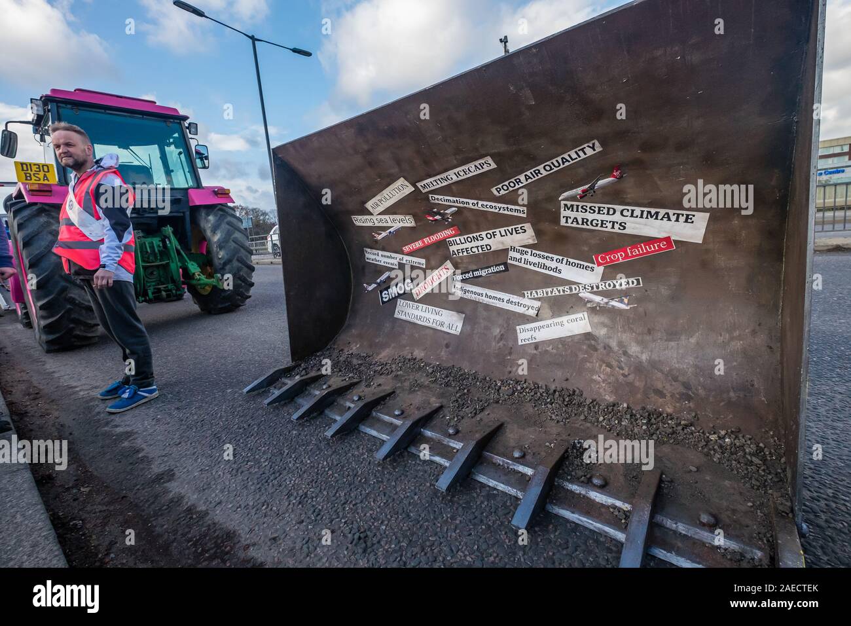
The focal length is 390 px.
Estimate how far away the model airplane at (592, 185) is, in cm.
177.6
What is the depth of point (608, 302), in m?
1.930
